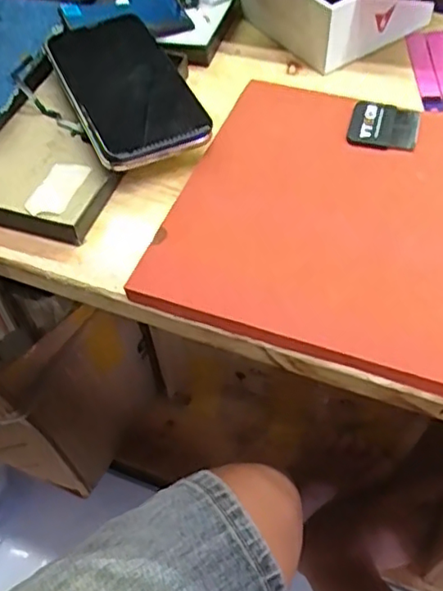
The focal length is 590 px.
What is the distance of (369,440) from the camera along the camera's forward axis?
2.633 feet

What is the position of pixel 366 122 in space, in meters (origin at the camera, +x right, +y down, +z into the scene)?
(0.088, -0.103, 0.377)

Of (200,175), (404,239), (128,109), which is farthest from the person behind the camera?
(128,109)

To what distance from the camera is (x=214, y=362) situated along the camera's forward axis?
32.13 inches

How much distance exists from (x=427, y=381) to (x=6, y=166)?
27.8 centimetres

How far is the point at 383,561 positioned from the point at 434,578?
2.49 inches

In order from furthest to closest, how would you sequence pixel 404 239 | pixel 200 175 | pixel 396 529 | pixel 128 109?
pixel 396 529
pixel 128 109
pixel 200 175
pixel 404 239

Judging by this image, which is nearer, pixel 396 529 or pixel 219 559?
pixel 219 559

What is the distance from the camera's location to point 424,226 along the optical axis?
33.2cm

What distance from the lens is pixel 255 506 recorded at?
35.6cm

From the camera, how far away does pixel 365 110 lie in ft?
1.254

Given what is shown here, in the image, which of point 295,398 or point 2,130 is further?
point 295,398

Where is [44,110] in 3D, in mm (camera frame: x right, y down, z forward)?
(-116, -119, 404)

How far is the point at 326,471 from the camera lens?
30.35 inches

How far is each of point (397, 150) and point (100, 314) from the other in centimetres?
44.7

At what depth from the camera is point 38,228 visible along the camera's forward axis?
35.0cm

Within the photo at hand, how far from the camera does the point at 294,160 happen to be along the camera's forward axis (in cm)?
36.1

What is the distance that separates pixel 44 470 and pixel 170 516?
18.88 inches

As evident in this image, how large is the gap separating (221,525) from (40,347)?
0.415 m

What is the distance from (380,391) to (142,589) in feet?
0.569

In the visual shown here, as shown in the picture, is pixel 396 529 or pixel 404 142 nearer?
pixel 404 142

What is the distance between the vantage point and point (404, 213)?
13.29 inches

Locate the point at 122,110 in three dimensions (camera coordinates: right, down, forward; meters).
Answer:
(-0.065, -0.119, 0.403)
